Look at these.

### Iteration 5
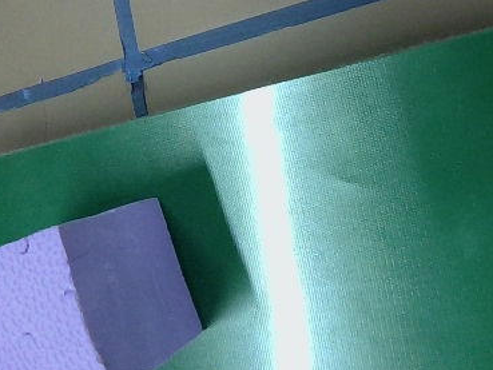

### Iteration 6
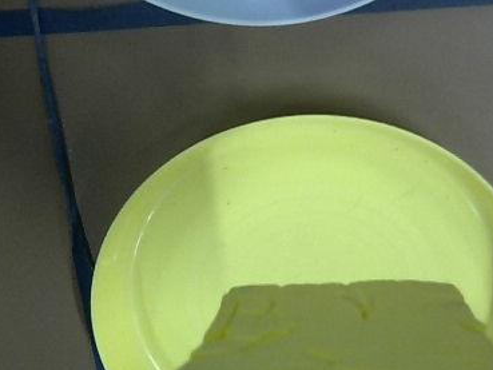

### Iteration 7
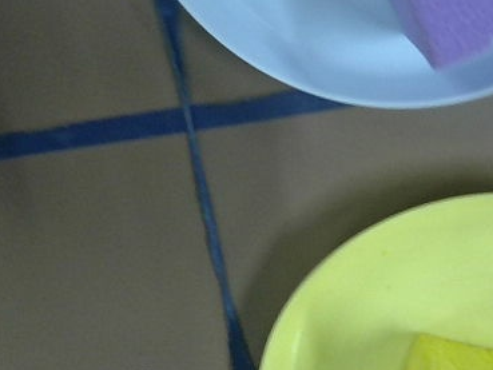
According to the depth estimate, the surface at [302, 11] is 0.228 metres from the camera.
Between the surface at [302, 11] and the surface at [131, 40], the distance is 0.072 metres.
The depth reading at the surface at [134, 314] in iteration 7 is 0.298 metres.
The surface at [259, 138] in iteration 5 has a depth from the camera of 0.237 metres.
